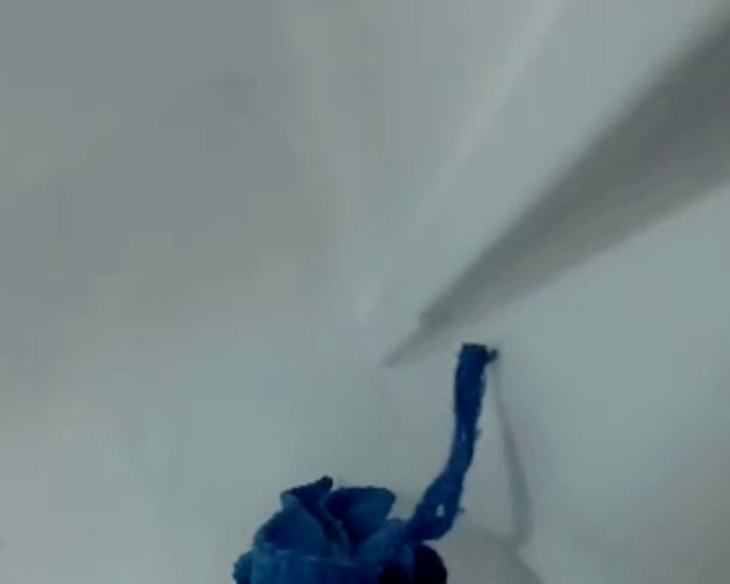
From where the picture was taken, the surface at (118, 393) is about 14.1 centimeters away.
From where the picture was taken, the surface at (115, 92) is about 16.1 centimeters away.
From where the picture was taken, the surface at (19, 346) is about 13.9 centimeters away.
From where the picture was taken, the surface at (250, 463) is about 13.9 centimeters away.
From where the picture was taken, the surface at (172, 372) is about 14.4 centimeters away.
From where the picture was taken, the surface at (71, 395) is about 13.8 centimeters away.
